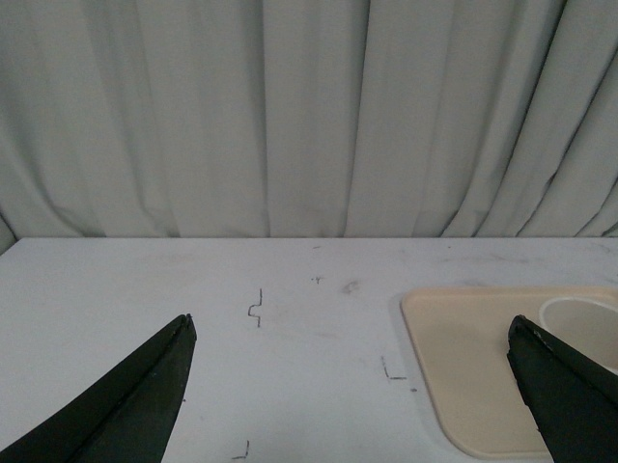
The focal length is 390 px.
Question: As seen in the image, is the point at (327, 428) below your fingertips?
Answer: yes

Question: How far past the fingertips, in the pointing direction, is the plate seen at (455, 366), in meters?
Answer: 0.206 m

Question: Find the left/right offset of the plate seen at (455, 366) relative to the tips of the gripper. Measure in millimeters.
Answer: right 147 mm

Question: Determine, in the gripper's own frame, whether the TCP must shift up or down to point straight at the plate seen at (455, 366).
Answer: down

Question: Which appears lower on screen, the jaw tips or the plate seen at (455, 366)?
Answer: the plate seen at (455, 366)

